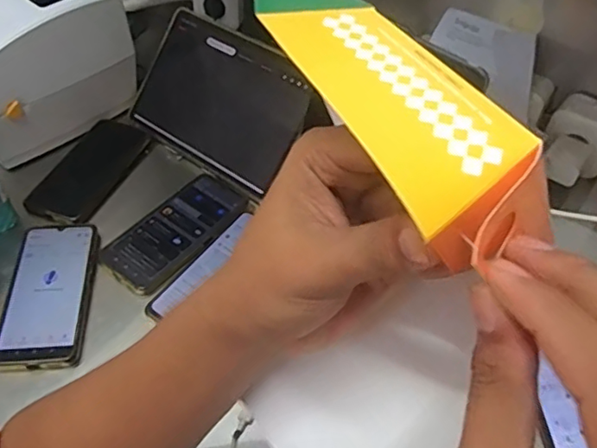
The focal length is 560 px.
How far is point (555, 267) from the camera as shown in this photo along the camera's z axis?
17.2 centimetres

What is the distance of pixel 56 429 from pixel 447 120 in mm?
302

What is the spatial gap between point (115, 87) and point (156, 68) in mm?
62

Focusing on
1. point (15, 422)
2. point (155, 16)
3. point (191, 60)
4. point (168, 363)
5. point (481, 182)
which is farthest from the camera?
point (155, 16)

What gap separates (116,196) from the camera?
2.281 feet

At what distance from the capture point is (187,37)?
0.75 m

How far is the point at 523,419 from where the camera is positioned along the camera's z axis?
0.17 m

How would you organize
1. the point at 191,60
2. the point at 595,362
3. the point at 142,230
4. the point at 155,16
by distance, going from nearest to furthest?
the point at 595,362, the point at 142,230, the point at 191,60, the point at 155,16

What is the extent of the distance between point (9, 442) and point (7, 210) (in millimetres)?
341

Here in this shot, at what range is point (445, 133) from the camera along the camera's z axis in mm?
177

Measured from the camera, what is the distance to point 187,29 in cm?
75.0

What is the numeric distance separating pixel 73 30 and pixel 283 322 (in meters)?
0.56

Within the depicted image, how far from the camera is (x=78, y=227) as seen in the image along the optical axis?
0.63 metres

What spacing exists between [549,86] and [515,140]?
2.128 ft

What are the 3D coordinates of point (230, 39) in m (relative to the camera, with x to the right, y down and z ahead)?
(-0.089, -0.239, 0.728)

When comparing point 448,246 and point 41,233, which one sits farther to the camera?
point 41,233

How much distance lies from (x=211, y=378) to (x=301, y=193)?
112mm

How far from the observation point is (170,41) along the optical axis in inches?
29.79

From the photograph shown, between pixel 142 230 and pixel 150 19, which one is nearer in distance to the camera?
pixel 142 230

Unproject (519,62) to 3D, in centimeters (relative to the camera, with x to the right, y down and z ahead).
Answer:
(26.4, -19.2, 68.3)

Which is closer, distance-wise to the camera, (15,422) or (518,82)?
(15,422)

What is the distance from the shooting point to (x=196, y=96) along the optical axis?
766 mm

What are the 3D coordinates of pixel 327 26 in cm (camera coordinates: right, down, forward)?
(1.1, -7.3, 20.9)
